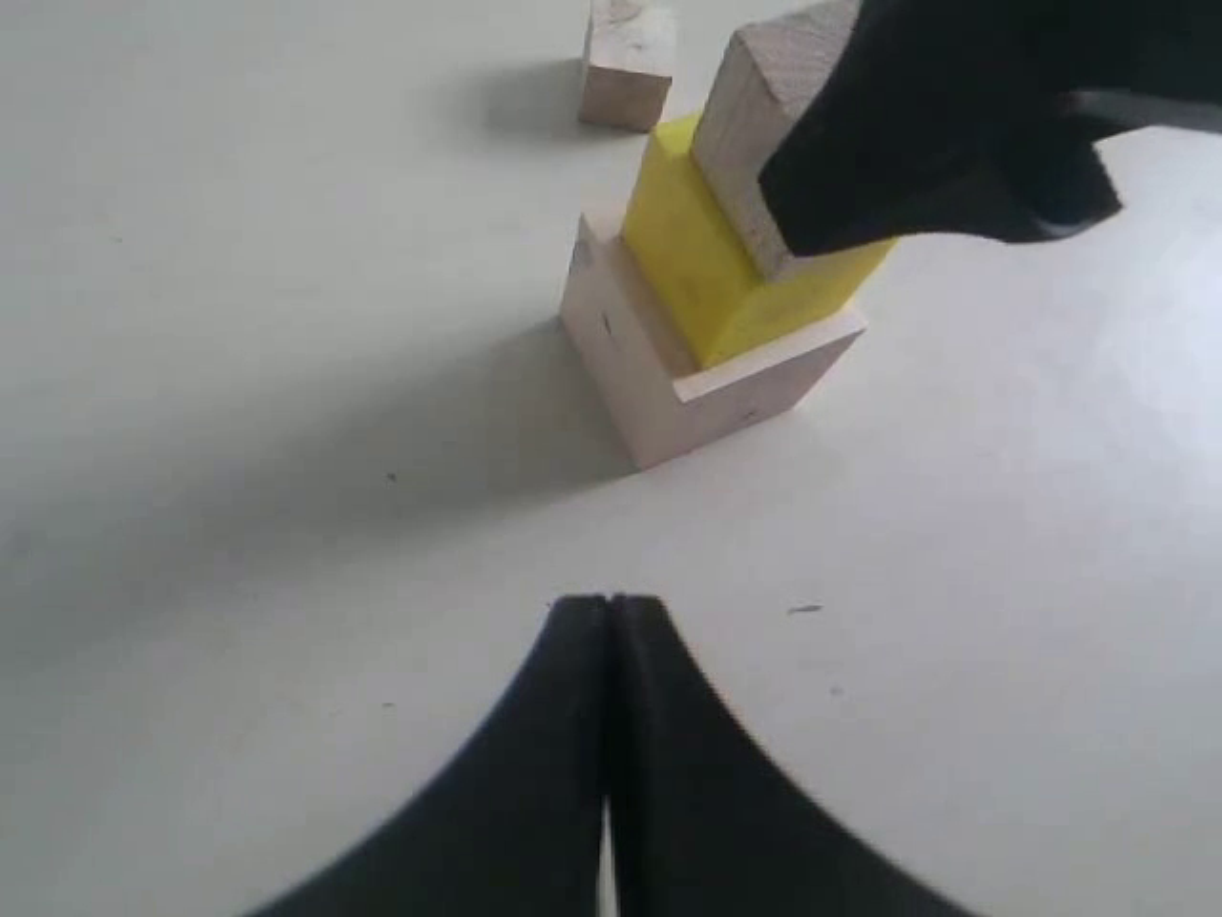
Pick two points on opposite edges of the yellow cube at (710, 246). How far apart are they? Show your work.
Physical span: about 7.8 cm
Endpoints: (633, 196), (820, 318)
Apparent span = sqrt((820 - 633)^2 + (318 - 196)^2) = 223 px
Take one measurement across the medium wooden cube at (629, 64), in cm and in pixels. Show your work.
Physical span: about 4.0 cm
Endpoints: (585, 59), (672, 70)
Apparent span = sqrt((672 - 585)^2 + (70 - 59)^2) = 88 px
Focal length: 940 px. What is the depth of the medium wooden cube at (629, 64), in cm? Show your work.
Depth = focal length * physical span / apparent span = 940 * 4.0 / 88 = 42.7 cm
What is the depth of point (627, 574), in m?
0.377
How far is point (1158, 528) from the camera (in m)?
0.423
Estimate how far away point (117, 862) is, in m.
0.313
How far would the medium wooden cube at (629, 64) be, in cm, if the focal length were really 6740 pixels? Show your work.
Depth = focal length * physical span / apparent span = 6740 * 4.0 / 88 = 306.4 cm
